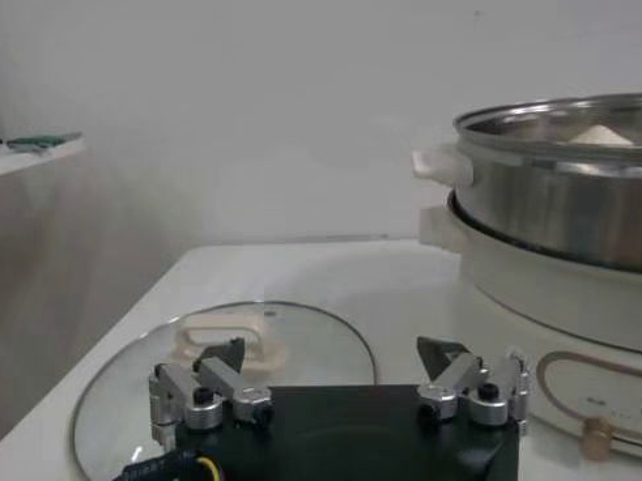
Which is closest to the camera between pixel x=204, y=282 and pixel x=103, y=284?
Pixel x=204, y=282, I think.

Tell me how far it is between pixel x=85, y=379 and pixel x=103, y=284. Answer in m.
It comes to 0.426 metres.

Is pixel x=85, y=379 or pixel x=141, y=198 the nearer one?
Pixel x=85, y=379 is closer.

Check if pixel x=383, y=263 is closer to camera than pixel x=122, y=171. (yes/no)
Yes

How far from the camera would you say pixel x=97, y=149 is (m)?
The camera is 0.714 metres from pixel x=97, y=149.

